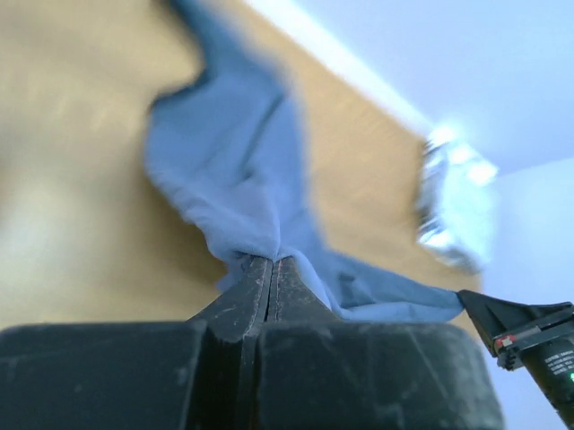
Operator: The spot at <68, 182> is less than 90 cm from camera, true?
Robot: Yes.
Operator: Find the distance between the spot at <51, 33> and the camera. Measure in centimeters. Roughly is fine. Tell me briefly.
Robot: Maybe 38 cm.
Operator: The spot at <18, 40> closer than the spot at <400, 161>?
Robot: Yes.
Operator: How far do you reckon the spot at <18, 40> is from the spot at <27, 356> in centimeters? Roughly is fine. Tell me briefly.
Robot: They're about 46 cm apart.
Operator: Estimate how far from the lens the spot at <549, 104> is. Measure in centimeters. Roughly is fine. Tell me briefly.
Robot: Its depth is about 66 cm.
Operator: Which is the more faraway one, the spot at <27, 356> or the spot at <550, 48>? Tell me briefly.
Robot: The spot at <550, 48> is the farther one.
